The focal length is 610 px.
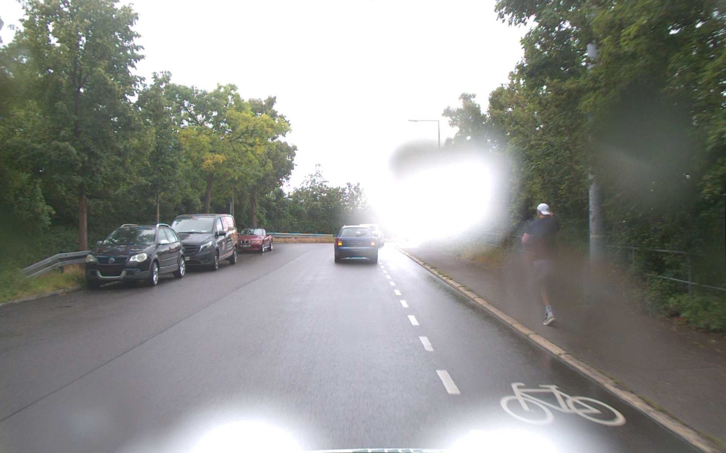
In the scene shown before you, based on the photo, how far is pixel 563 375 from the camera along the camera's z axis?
31.2 ft

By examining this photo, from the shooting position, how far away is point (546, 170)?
46.4ft

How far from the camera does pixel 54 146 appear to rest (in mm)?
16325

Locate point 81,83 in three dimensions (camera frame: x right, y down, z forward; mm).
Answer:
(-7996, -3687, 16971)

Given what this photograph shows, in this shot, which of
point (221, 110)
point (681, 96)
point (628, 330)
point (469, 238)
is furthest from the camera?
point (221, 110)

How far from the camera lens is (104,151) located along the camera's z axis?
16766mm

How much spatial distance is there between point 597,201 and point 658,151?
131 inches

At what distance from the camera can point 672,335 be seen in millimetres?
8308

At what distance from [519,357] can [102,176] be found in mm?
14446

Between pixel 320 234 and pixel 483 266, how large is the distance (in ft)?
131

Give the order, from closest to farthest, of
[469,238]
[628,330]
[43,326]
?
[628,330], [43,326], [469,238]

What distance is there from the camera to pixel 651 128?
8438 mm

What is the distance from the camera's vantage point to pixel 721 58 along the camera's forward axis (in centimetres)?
726

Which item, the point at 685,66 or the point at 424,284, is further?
the point at 424,284

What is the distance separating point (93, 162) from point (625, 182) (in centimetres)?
1338

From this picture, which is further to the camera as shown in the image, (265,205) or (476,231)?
(265,205)

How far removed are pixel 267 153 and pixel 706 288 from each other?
33.2 meters

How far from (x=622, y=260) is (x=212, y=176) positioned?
2388 cm

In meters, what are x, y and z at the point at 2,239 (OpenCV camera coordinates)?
(-11.74, 0.51, 19.54)

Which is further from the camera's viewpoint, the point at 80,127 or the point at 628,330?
the point at 80,127

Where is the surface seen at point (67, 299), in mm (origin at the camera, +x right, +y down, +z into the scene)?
(-6980, 1688, 14119)

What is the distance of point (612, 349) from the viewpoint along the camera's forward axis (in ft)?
24.9

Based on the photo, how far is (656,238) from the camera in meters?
10.9
